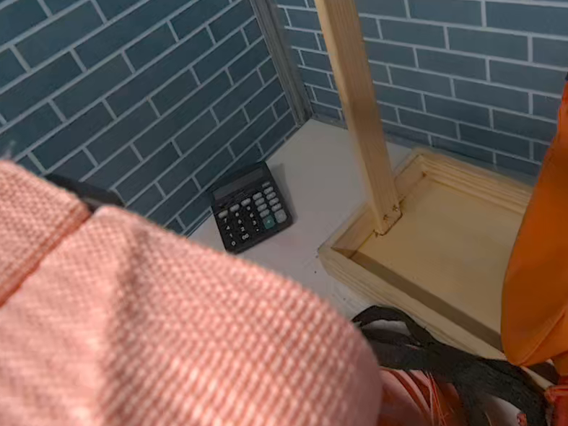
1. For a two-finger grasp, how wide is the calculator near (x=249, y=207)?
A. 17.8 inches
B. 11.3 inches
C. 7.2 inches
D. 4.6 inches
D. 4.6 inches
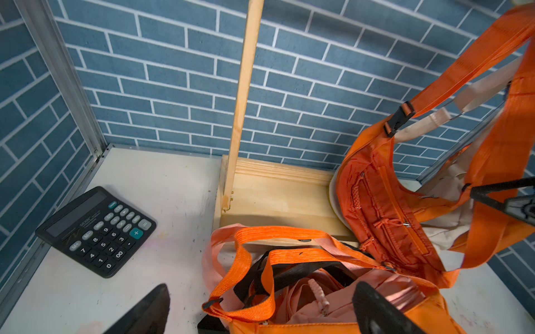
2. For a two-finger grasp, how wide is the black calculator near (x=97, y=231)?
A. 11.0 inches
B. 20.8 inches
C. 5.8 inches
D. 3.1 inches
C. 5.8 inches
